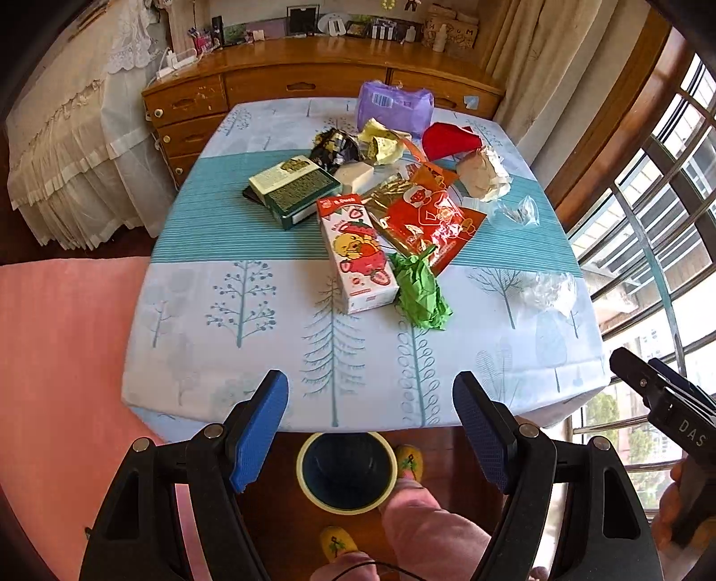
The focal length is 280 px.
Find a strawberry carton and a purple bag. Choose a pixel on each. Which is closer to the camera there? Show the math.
Strawberry carton: pixel (366, 279), depth ≈ 25.2 cm
Purple bag: pixel (401, 110), depth ≈ 36.8 cm
Depths: 25.2 < 36.8
Closer: strawberry carton
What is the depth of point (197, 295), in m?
0.273
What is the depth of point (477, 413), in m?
0.085
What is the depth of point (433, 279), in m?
0.254
